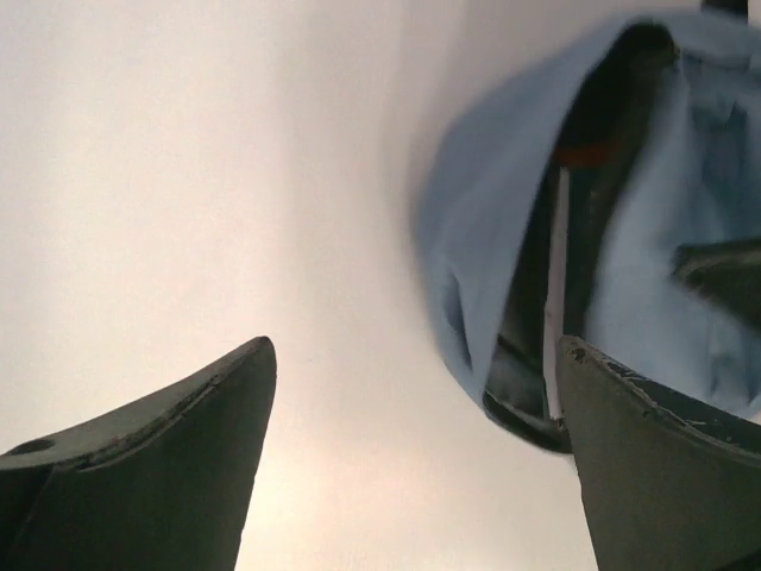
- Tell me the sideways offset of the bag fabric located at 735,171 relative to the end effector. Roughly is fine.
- right by 27 centimeters
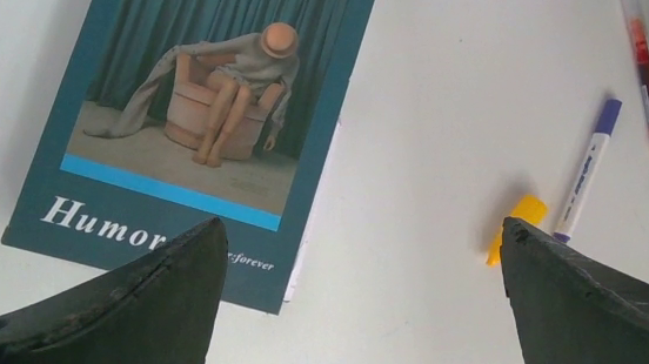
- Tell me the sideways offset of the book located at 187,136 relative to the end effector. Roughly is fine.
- left by 12 centimeters
